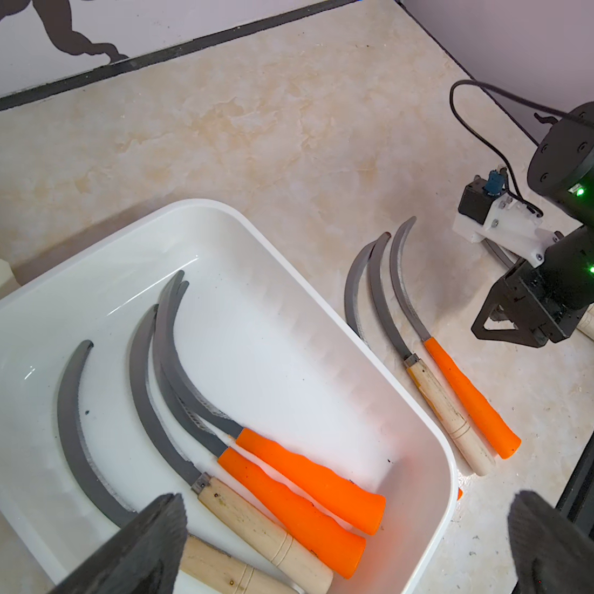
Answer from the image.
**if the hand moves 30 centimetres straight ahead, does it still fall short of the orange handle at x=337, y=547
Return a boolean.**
False

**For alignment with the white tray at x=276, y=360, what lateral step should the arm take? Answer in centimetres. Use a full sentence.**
Lining my fingers up with the white tray at x=276, y=360 takes a sideways move of 6.8 centimetres left.

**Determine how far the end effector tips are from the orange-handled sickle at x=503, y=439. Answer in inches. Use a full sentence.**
The gap from the gripper tips to the orange-handled sickle at x=503, y=439 is around 13.7 inches.

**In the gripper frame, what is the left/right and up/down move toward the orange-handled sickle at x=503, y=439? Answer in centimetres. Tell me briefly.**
Shift 17.1 centimetres right and 20.3 centimetres down.

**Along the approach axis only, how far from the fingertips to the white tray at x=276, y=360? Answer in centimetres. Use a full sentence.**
In the pointing direction, the distance still to close between the jaws and the white tray at x=276, y=360 is 24.6 centimetres.

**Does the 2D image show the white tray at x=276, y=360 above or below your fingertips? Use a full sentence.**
The white tray at x=276, y=360 appears above the fingertips in the 2D image.

